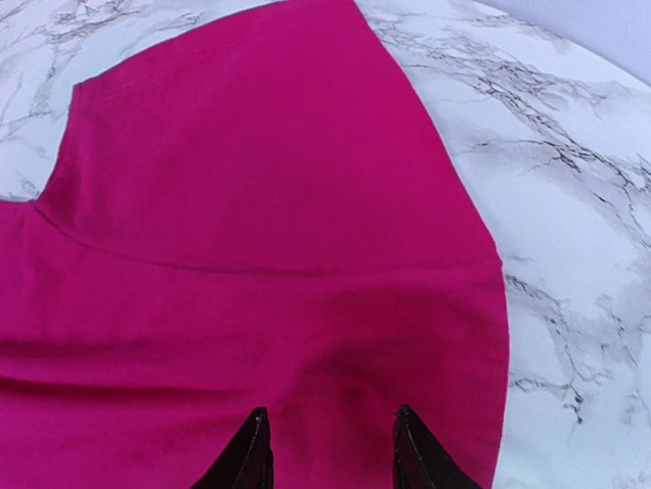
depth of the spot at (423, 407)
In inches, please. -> 4.6
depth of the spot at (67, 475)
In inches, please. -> 4.3
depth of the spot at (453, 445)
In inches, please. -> 4.4
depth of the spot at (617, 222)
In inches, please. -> 5.3
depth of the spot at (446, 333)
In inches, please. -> 4.8
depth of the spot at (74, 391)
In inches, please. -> 4.8
